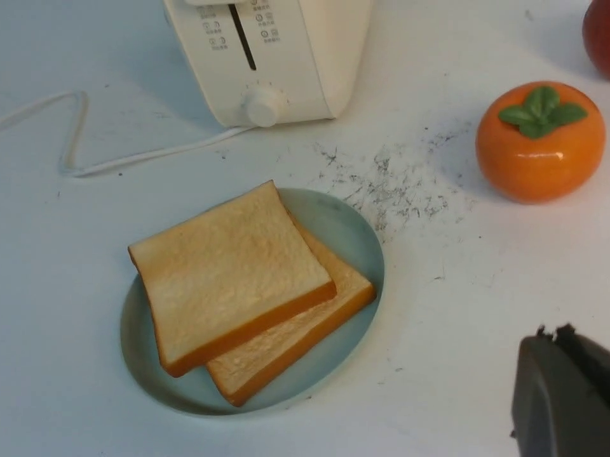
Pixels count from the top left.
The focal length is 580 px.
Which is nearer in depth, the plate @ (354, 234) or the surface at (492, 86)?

Looks like the plate @ (354, 234).

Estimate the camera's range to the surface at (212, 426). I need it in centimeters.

Around 35 centimeters.

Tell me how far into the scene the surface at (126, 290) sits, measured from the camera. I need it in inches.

About 18 inches.

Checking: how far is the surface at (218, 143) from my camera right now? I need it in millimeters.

Roughly 546 millimeters.

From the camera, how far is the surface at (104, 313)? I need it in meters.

0.44 meters.

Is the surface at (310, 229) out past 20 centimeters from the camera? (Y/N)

Y.

